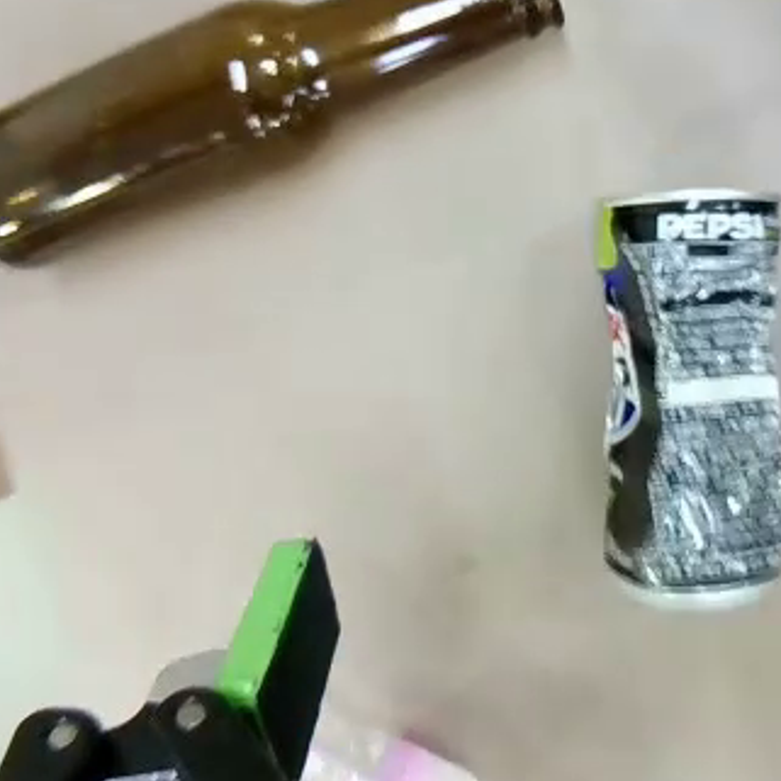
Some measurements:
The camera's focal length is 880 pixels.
What's the span of the crushed black-and-silver patterned drink can along its longest direction, in cm? Around 10.7 cm
Please work out how wide the crushed black-and-silver patterned drink can is. I need it in cm. Around 4.7 cm
How far away from the viewer does the crushed black-and-silver patterned drink can sit, in cm? Around 21.4 cm
